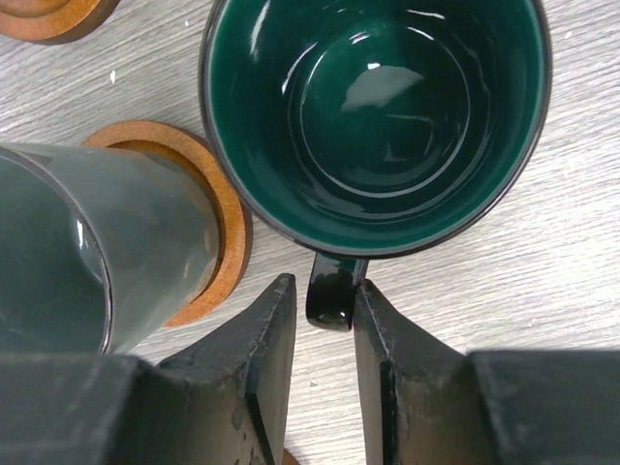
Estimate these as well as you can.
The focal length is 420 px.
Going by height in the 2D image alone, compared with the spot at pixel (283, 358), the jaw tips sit higher.
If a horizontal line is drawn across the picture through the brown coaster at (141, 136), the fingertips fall below it.
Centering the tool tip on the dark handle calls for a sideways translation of 5 millimetres right.
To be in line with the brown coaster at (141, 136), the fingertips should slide 90 millimetres left.
